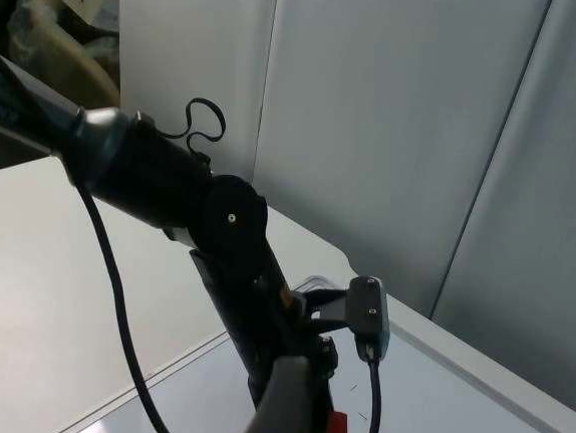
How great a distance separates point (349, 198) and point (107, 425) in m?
0.493

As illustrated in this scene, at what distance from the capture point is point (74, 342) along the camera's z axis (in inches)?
27.01

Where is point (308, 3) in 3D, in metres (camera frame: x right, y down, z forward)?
(0.029, -0.299, 0.877)

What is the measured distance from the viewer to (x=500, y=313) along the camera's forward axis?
810mm

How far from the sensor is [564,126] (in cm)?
68.2

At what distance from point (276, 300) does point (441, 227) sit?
0.471 m

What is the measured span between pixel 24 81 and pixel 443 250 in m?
0.642

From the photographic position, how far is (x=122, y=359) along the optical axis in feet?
2.214

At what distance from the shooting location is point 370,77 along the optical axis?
841 millimetres

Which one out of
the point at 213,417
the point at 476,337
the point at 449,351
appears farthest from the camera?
the point at 476,337

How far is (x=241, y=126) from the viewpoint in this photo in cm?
105.6

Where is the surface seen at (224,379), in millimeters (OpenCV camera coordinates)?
(-70, 179, 666)

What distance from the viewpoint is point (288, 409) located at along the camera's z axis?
9.2cm

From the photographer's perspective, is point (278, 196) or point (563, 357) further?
point (278, 196)

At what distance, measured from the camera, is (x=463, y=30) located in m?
0.730

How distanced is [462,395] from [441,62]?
39.6 cm

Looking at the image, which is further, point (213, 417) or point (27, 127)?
point (213, 417)

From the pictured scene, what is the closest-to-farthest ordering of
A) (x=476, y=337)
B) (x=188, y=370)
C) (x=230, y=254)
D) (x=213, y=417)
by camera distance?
(x=230, y=254), (x=213, y=417), (x=188, y=370), (x=476, y=337)

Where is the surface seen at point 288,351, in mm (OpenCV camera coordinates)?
(0, 96, 432)

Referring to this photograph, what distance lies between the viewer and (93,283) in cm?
77.6

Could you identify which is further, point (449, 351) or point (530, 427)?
point (449, 351)

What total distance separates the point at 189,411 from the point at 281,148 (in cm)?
50.2

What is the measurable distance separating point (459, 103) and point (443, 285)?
10.05 inches
